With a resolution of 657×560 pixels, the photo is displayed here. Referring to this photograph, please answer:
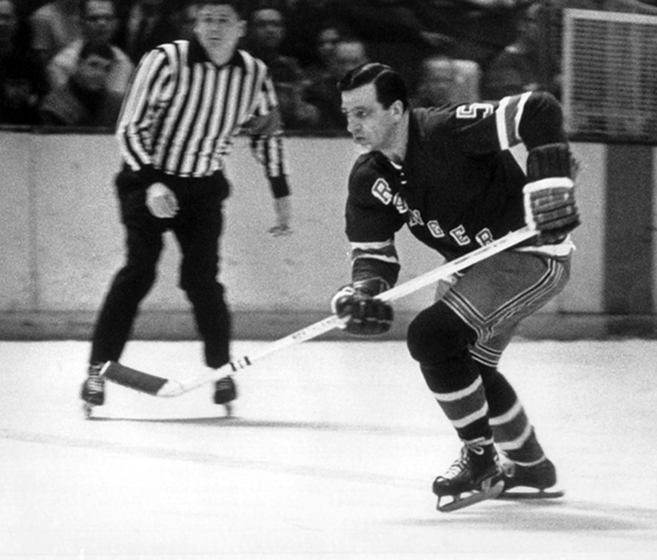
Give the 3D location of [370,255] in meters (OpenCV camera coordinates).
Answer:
(0.11, -0.07, 9.40)

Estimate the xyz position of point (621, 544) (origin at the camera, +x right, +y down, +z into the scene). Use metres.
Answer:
(0.69, 0.62, 8.27)

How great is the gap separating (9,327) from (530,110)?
8.00 meters

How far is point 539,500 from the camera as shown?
950cm

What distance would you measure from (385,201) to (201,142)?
3216 millimetres

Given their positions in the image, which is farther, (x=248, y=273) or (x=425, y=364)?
(x=248, y=273)

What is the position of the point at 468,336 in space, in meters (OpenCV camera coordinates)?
(0.36, 0.15, 8.99)

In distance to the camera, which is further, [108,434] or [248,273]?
[248,273]

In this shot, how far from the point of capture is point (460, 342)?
353 inches

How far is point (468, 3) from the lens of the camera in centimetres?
1711

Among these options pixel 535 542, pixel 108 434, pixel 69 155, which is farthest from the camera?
pixel 69 155

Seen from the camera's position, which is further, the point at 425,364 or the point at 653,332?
the point at 653,332

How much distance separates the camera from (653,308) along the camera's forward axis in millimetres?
17375

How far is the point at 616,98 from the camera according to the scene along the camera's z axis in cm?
1744

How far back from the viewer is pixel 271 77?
16672 mm

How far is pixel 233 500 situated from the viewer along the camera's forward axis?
9.35 meters

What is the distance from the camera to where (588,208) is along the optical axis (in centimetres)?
1727

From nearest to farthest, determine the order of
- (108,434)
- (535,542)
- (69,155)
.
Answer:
1. (535,542)
2. (108,434)
3. (69,155)

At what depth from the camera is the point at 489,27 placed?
17.1m

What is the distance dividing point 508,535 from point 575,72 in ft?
29.5

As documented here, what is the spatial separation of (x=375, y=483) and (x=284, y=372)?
15.8 feet

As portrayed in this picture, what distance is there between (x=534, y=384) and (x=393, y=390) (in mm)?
624

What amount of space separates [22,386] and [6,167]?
307 centimetres
